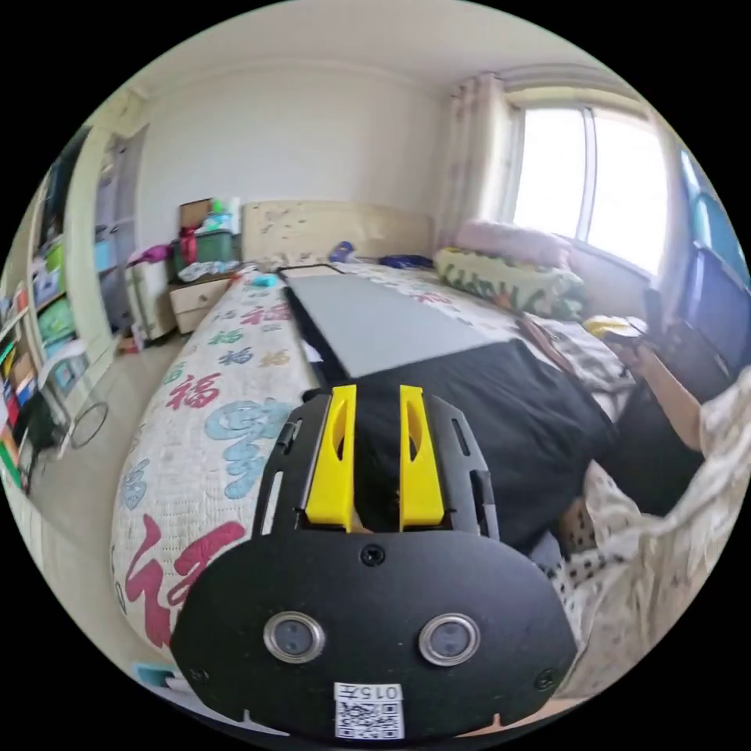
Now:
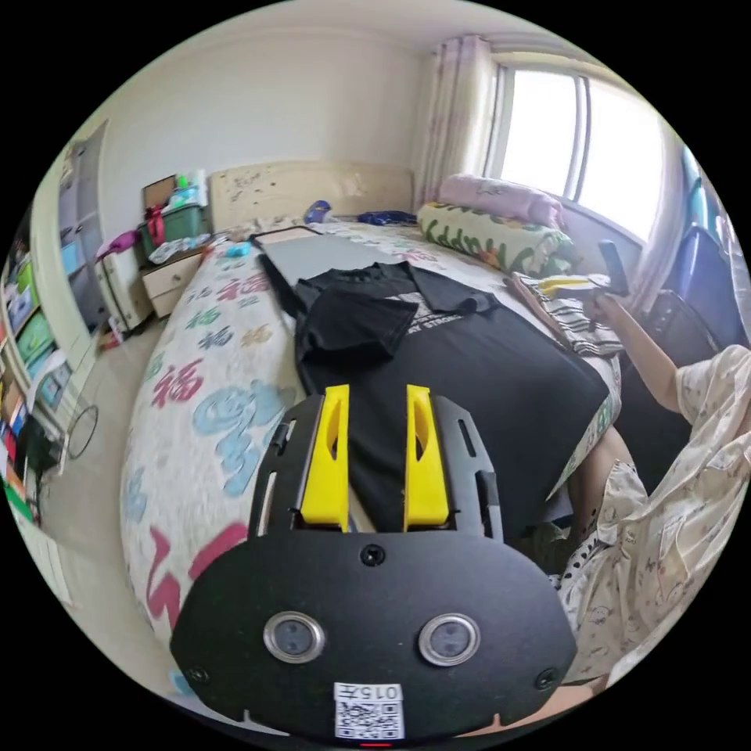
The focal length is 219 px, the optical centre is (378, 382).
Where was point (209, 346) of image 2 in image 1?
[228, 363]
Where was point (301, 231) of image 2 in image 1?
[325, 269]
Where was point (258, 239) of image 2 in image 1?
[284, 272]
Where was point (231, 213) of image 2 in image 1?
[260, 245]
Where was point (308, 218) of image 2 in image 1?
[332, 257]
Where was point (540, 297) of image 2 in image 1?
[551, 337]
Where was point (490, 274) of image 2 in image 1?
[502, 316]
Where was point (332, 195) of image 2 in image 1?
[356, 237]
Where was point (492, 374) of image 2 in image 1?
[499, 408]
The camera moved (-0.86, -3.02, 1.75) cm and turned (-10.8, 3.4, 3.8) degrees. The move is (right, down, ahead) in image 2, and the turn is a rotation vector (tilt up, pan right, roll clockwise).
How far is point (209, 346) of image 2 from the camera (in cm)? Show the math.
Match in image 1: (228, 363)
Lens distortion: too large to triangulate
Depth: about 51.5 cm
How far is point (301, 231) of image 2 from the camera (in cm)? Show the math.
Match in image 1: (325, 269)
Lens distortion: too large to triangulate
Depth: about 171.1 cm
